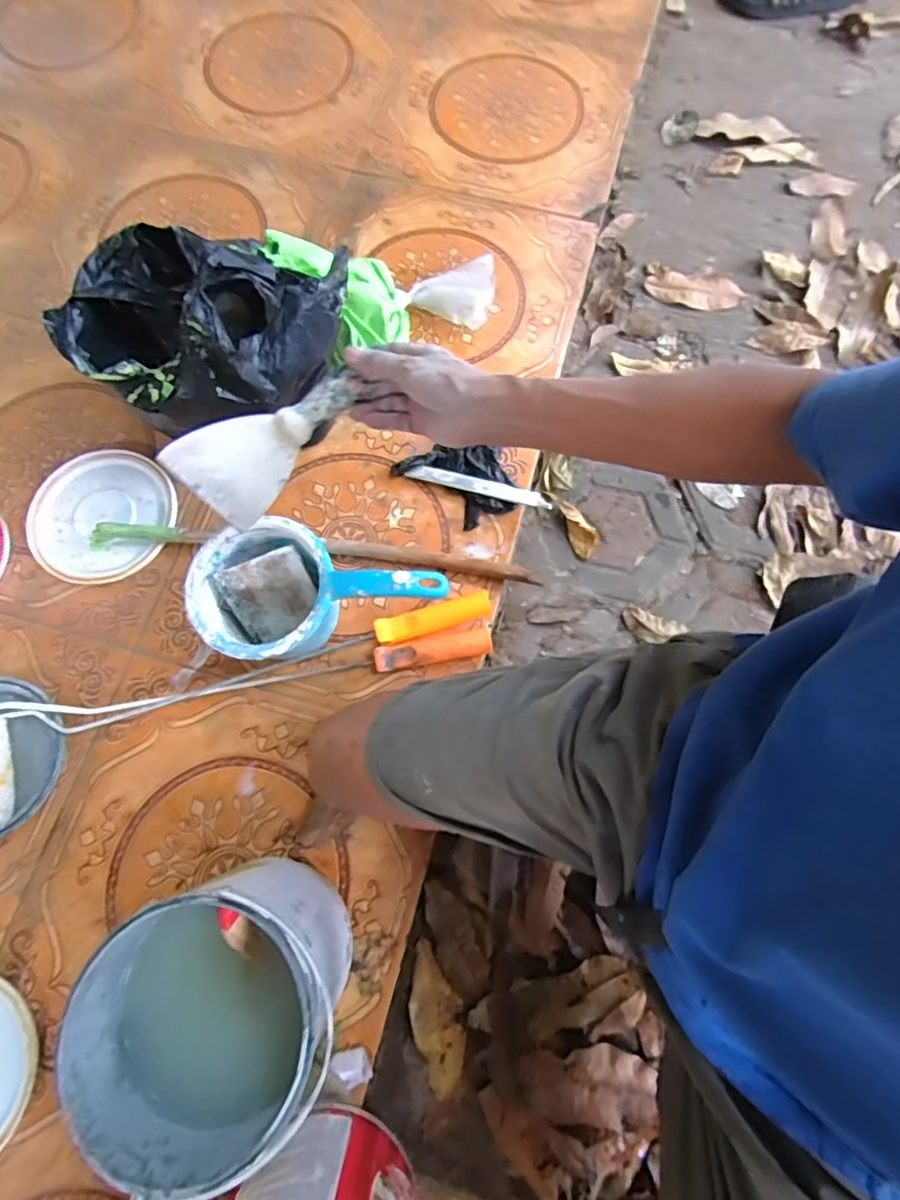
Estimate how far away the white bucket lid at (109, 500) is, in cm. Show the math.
Edges: (25, 517), (177, 517)
True size ≈ 19.4 cm
Size in the image = 177 − 25 = 152 px
Focal length ≈ 540 px
Depth = focal length × true size ÷ size in the image = 540 × 19.4 ÷ 152 = 68.9 cm
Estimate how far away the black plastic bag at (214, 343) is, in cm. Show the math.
Edges: (42, 322), (340, 322)
True size ≈ 31.1 cm
Size in the image = 340 − 42 = 298 px
Depth = focal length × true size ÷ size in the image = 540 × 31.1 ÷ 298 = 56.4 cm
